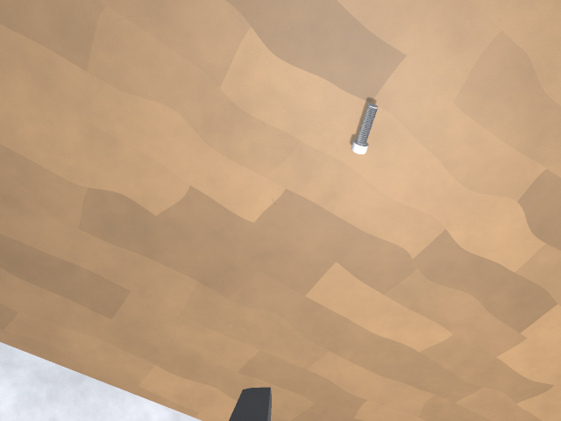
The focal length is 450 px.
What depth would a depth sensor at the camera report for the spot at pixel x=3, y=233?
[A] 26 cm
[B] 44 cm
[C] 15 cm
[B] 44 cm
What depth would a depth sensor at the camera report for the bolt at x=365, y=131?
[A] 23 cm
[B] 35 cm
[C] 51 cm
[B] 35 cm
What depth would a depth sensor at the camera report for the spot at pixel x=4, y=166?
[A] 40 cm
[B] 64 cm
[A] 40 cm
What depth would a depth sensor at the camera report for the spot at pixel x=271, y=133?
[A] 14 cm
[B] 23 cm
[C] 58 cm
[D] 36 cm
[D] 36 cm
